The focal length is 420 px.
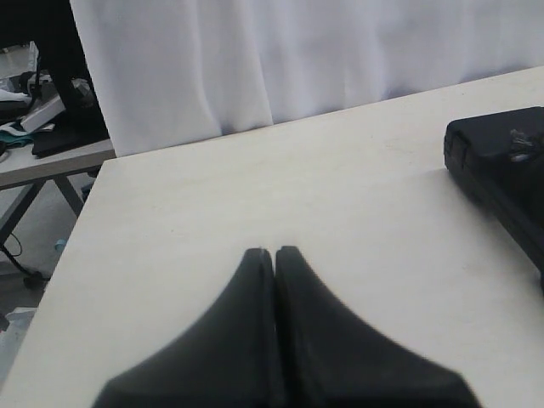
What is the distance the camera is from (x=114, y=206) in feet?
1.78

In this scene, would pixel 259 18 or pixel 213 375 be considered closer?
pixel 213 375

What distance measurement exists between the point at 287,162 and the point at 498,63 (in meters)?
0.41

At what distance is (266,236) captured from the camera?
43.7 centimetres

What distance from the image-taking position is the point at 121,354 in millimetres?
344

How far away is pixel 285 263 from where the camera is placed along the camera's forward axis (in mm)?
104

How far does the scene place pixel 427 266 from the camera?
1.192 feet

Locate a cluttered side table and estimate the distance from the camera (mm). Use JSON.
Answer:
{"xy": [51, 137], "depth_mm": 743}

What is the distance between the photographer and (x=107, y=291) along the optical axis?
1.338 feet

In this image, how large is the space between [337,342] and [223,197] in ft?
1.48

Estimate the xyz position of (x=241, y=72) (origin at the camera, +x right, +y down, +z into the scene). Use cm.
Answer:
(-4.3, -16.8, 62.7)

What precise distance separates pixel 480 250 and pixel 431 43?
0.41 metres

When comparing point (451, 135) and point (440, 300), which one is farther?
point (451, 135)

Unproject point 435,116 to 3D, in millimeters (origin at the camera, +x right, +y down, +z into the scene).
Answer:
(233, -97, 594)

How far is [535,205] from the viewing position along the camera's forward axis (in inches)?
13.47

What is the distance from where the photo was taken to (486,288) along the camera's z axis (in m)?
0.33

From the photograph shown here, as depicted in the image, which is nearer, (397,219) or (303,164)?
(397,219)

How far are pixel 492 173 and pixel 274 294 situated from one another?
0.34 metres

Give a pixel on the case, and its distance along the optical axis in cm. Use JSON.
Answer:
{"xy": [497, 166], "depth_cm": 37.3}
